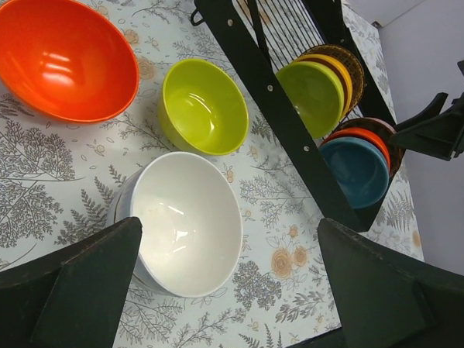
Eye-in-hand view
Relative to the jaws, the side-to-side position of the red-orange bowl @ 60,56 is 6.1 in left.
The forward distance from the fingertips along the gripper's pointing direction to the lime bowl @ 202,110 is 9.3 in.
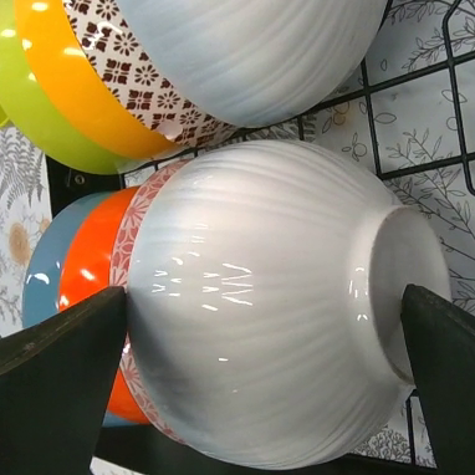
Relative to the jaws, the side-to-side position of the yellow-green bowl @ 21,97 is 4.2 in left.
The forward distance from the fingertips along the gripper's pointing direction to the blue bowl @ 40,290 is 1.1 in.
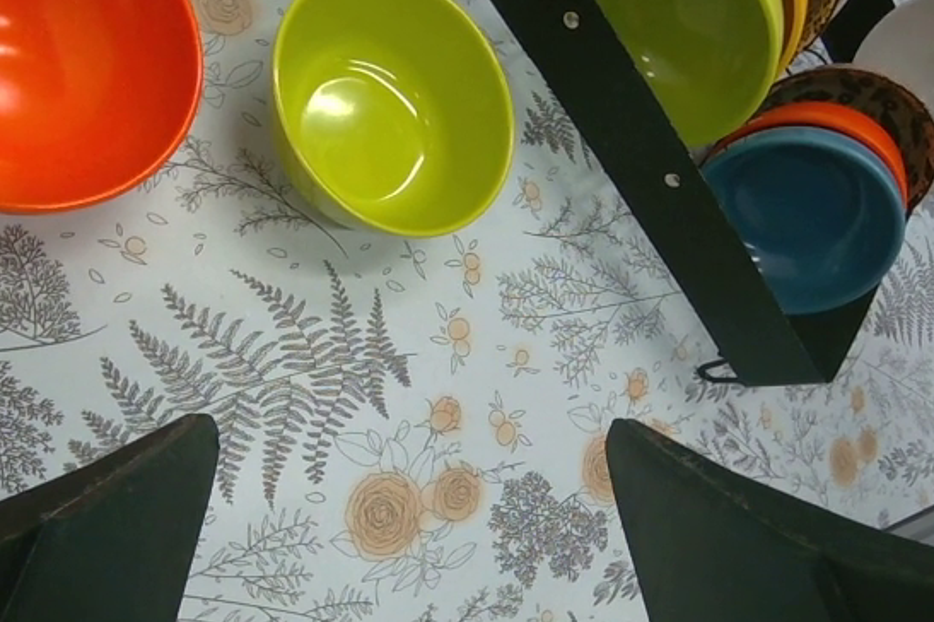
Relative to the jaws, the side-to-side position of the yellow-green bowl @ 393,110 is 0.4 in left.
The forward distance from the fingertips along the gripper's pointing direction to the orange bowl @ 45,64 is 5.5 in.
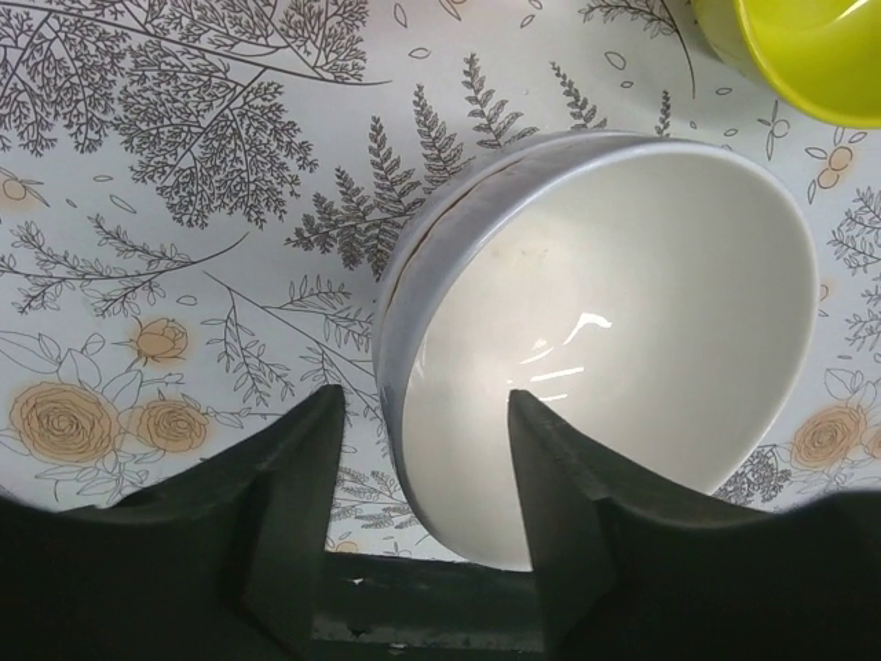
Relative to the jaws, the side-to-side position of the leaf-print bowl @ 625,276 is 2.5 in right.
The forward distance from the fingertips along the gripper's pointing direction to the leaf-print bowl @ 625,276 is 1.6 in.
